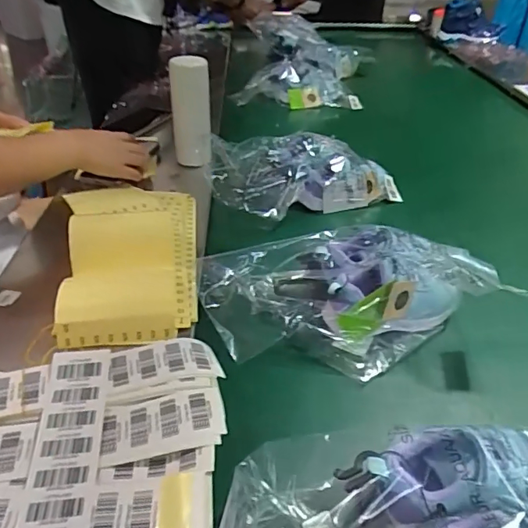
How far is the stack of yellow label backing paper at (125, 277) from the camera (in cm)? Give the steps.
Endpoints: (125, 188), (125, 346)
Real size ≈ 19.7 cm
Apparent size = 346 - 188 = 158 px
Focal length ≈ 500 px
Distance from the camera = focal length · real size / apparent size = 500 · 19.7 / 158 = 62.3 cm
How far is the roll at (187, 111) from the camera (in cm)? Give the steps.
Endpoints: (187, 56), (195, 167)
Real size ≈ 18.0 cm
Apparent size = √((195 - 187)² + (167 - 56)²) = 111 px
Distance from the camera = focal length · real size / apparent size = 500 · 18.0 / 111 = 81.1 cm
